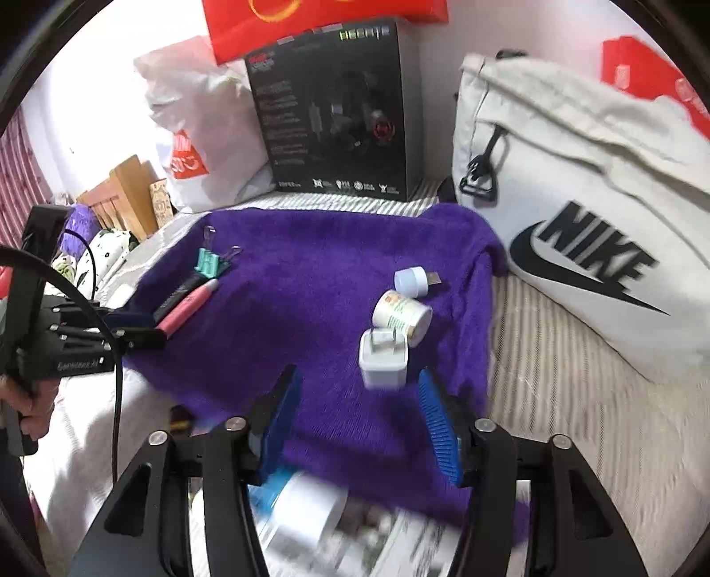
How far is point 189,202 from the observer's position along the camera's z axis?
14.84 inches

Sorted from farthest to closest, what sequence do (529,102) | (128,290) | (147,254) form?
(147,254)
(128,290)
(529,102)

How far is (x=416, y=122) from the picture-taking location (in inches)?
11.19

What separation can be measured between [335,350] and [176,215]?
460 mm

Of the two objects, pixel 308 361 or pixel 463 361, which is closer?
pixel 463 361

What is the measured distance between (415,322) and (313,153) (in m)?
0.279

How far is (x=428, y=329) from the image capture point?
0.190 metres

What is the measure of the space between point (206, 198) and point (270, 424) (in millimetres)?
414

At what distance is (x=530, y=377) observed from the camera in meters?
0.160

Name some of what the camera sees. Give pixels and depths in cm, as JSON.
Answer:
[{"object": "striped bedcover", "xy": [554, 377], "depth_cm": 15.5}, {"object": "black box", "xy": [337, 115], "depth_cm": 26.8}, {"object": "Nike bag", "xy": [577, 222], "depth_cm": 14.1}]

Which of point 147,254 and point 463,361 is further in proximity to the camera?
point 147,254

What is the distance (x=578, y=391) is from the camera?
14.3 cm

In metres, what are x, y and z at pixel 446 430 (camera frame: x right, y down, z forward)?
(0.028, 0.042, 0.078)

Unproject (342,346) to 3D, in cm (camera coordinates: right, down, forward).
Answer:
(-1.3, 3.1, 19.1)

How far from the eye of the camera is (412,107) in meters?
0.257

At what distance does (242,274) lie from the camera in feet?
0.853

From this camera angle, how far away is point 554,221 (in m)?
0.155

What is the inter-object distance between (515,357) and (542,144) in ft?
0.529
